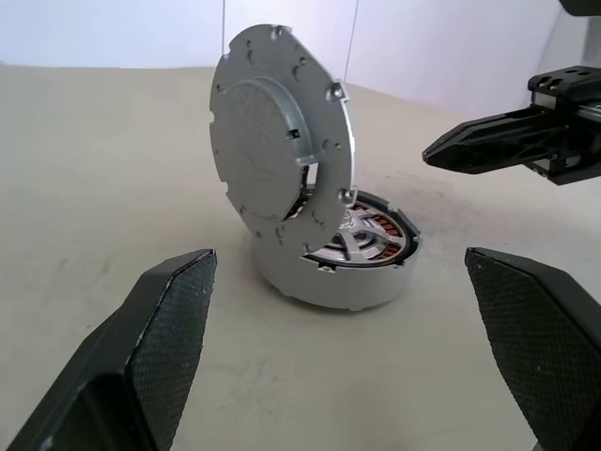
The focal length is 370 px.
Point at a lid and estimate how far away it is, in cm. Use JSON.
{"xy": [278, 107], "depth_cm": 13.2}
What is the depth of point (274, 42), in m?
0.13
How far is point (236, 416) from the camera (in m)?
0.14
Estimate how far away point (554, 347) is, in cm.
6.6
